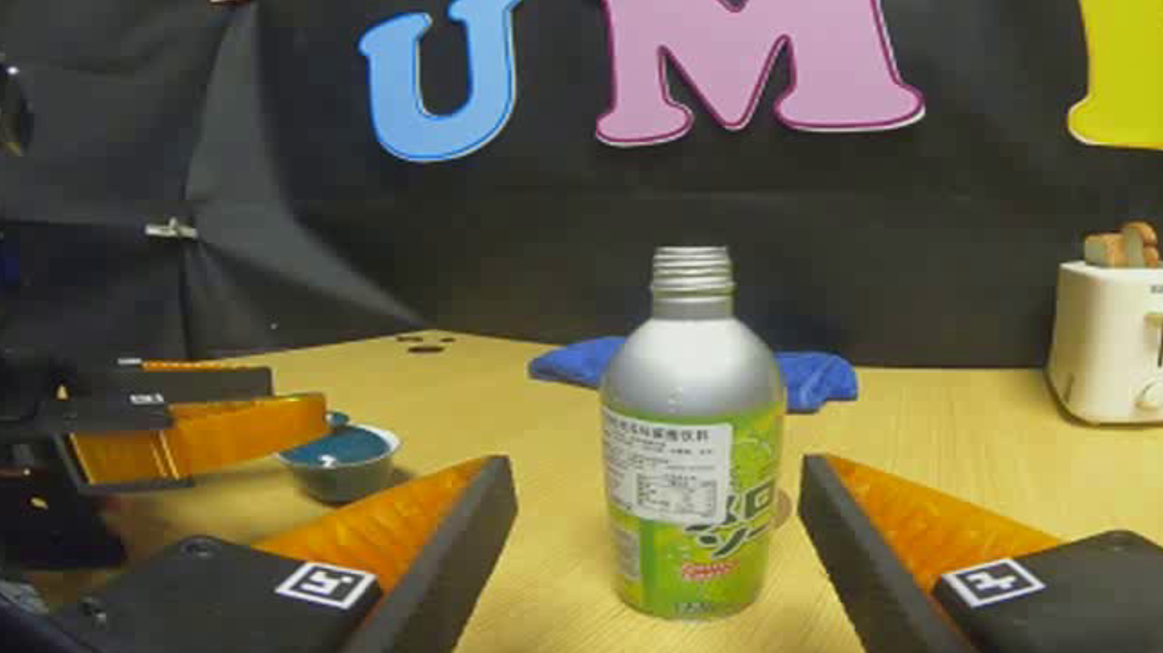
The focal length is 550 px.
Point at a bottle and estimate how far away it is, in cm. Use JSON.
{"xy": [690, 393], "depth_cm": 16.5}
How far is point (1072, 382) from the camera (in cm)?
34.6
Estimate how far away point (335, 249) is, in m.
0.749
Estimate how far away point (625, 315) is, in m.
0.649
